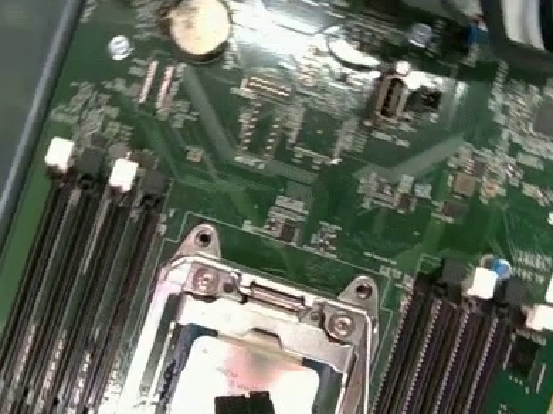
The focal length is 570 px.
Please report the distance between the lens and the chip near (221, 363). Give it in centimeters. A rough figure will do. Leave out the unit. 18
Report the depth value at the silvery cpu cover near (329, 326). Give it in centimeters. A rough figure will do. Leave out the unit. 18
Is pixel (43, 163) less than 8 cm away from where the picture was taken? nope
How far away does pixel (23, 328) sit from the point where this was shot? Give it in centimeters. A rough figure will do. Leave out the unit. 18
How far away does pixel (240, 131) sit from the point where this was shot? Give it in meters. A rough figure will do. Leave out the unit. 0.19
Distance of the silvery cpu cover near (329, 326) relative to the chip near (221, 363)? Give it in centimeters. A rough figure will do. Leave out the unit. 4
